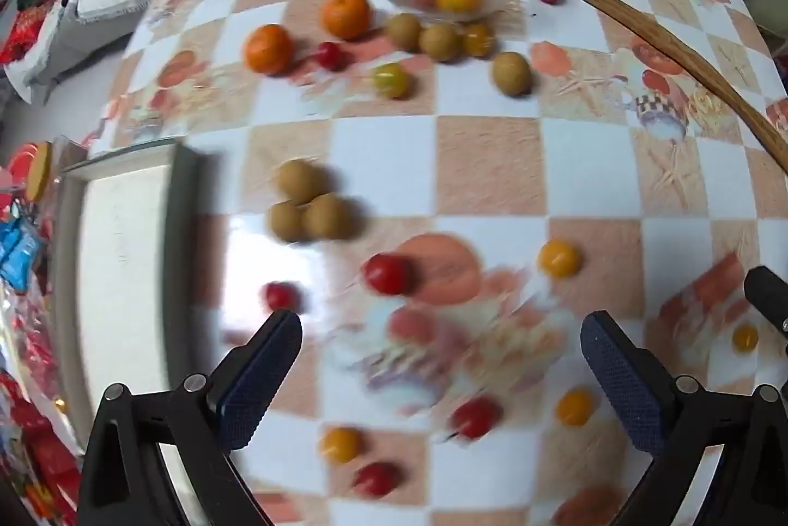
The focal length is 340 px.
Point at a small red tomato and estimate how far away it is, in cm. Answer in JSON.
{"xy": [386, 271], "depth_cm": 15.3}
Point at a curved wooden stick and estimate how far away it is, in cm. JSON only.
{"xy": [600, 0], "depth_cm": 22.9}
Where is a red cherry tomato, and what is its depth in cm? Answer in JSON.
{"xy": [376, 478], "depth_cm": 12.3}
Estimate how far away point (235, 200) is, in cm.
16.9
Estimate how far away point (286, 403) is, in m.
0.13
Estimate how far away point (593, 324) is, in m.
0.09
